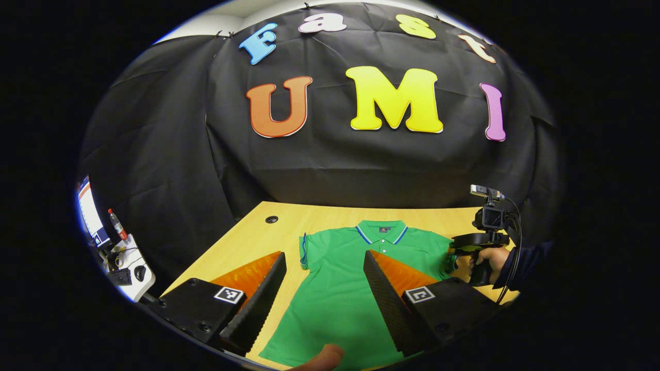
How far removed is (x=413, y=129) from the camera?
485 millimetres

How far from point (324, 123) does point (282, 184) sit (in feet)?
1.091

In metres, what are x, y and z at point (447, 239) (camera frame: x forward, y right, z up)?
(0.402, 0.378, -0.182)

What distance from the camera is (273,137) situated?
0.619m

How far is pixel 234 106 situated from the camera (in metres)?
0.581

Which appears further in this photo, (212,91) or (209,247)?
(209,247)

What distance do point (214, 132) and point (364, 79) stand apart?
70.3 centimetres

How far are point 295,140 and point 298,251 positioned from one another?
450 mm

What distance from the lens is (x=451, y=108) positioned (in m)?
0.412

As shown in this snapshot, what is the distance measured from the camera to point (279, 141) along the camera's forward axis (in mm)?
620

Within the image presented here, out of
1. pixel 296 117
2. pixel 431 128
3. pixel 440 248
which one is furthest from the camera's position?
pixel 296 117

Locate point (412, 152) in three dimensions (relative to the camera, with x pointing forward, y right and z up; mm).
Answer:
(516, 294, 145)

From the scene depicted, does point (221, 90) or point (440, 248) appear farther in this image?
point (221, 90)

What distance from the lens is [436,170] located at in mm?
521

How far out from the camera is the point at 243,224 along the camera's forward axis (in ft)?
1.879

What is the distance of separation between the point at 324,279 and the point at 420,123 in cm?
62.2

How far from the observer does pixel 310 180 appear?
65.4 centimetres

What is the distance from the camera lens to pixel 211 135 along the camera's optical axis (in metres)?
0.611

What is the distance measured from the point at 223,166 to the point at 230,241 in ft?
1.431

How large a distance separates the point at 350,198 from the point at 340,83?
1.686 ft

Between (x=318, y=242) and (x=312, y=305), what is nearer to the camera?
(x=312, y=305)

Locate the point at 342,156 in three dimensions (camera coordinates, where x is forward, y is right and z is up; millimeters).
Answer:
(591, 49, 136)

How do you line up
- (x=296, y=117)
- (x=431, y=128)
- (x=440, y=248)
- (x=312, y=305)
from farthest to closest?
(x=296, y=117)
(x=431, y=128)
(x=440, y=248)
(x=312, y=305)
